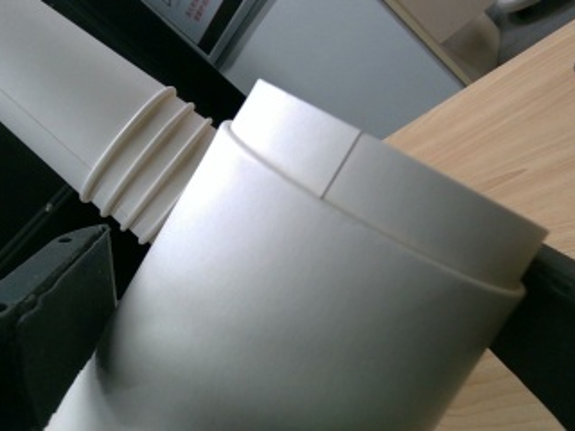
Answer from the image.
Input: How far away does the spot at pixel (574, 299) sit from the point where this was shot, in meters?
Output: About 0.069 meters from the camera.
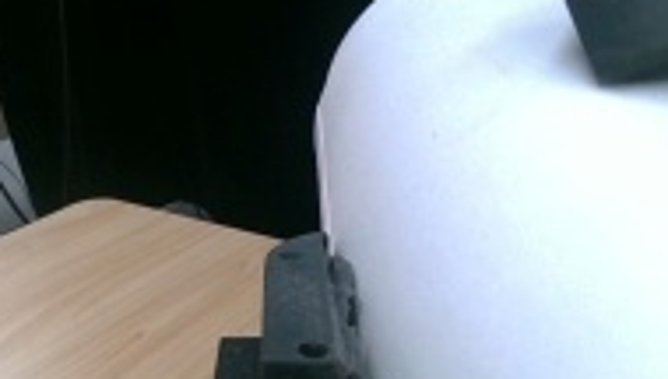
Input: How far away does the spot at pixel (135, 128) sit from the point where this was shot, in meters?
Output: About 1.464 meters from the camera.
